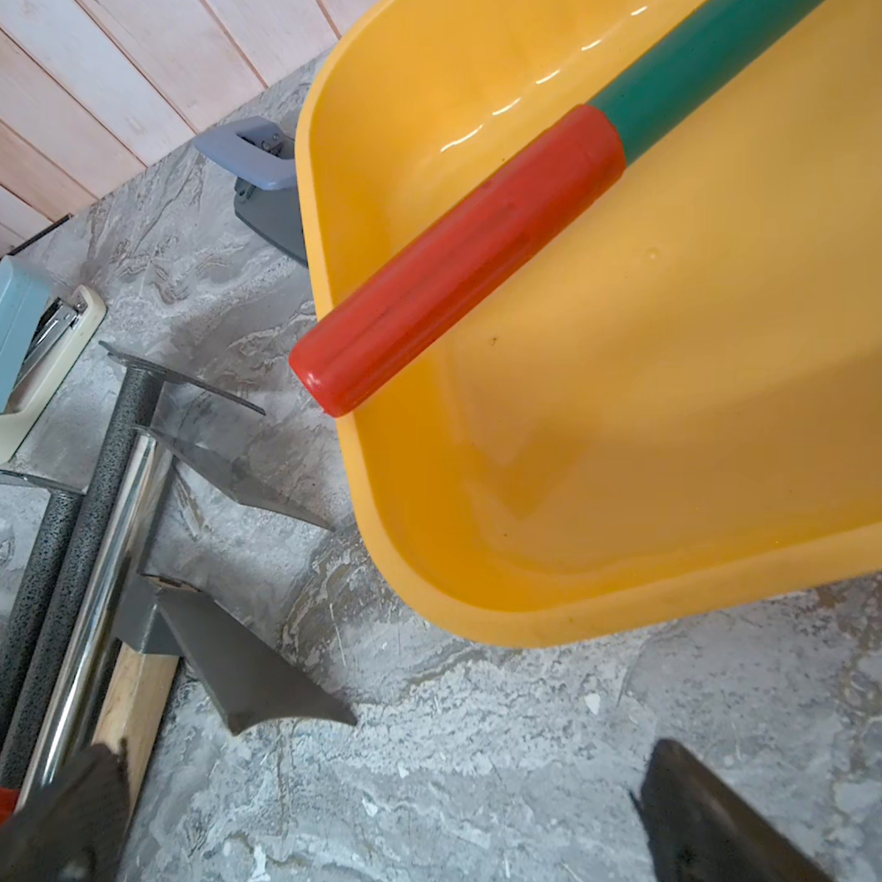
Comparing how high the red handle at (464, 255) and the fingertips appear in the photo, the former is higher.
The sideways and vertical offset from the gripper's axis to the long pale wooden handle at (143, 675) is 11.7 cm left and 11.7 cm down.
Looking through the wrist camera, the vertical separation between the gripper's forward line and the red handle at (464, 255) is 6.5 cm up.
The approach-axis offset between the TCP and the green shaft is 13.8 cm.
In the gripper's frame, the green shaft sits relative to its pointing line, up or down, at 12.6 cm up.
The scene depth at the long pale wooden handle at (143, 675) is 26.6 cm.
